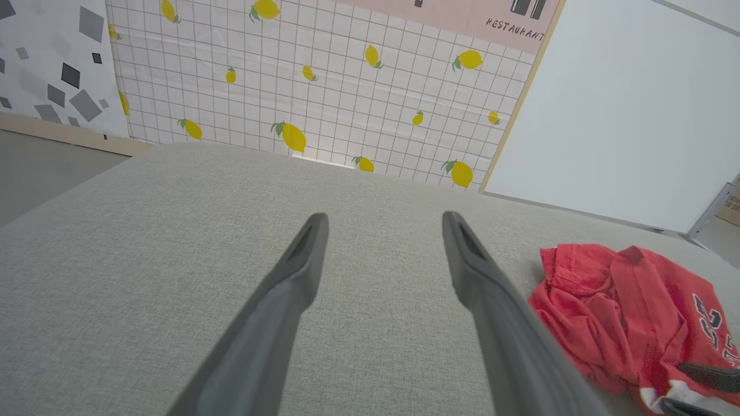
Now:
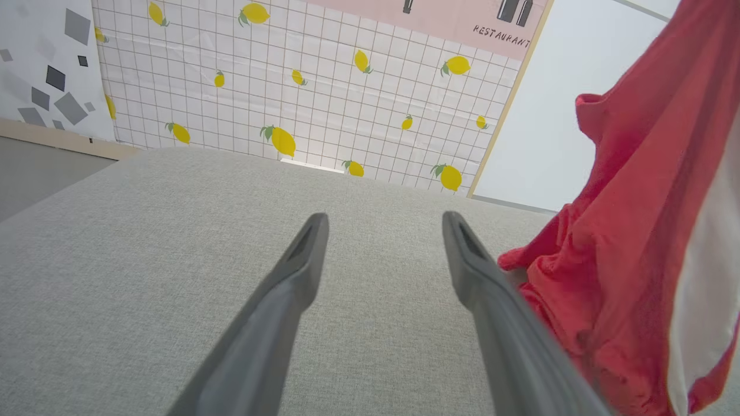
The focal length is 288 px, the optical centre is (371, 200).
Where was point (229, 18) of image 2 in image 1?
[240, 14]
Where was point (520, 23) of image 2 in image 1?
[535, 15]
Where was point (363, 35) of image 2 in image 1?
[374, 29]
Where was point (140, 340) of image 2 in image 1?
[158, 333]
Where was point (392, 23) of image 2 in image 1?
[403, 17]
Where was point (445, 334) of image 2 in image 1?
[463, 331]
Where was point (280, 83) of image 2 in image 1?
[291, 79]
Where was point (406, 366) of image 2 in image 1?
[424, 363]
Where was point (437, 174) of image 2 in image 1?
[448, 170]
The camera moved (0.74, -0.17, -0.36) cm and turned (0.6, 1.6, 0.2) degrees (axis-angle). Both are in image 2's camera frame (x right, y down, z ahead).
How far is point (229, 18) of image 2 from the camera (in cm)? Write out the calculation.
In image 1: (240, 14)
Lens distortion: small
Without the rotation = (240, 14) rotated by (-0.6, -1.6, -0.2) degrees = (230, 16)
Disparity in y = 16 - 18 = -2 px, too small to triangulate
Depth ≈ 78.5 cm
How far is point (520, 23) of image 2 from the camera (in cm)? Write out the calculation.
In image 1: (535, 15)
Lens distortion: small
Without the rotation = (535, 15) rotated by (-0.6, -1.6, -0.2) degrees = (523, 21)
Disparity in x = 523 - 520 = 3 px, too small to triangulate
Depth ≈ 79.2 cm
